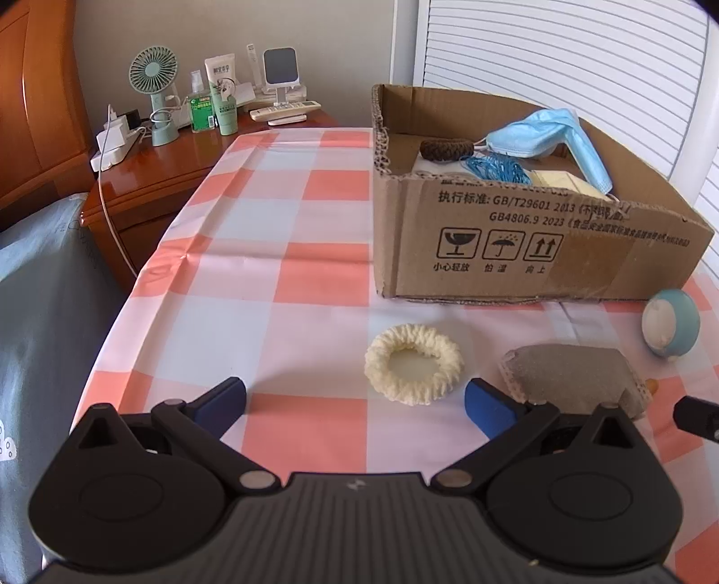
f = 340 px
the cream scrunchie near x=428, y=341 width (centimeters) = 4.3
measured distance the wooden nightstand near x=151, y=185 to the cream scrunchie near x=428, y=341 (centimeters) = 46.9
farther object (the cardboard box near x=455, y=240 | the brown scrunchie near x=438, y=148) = brown scrunchie
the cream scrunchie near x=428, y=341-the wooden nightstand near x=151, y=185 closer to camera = cream scrunchie
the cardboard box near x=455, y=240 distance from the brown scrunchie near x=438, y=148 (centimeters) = 13.5
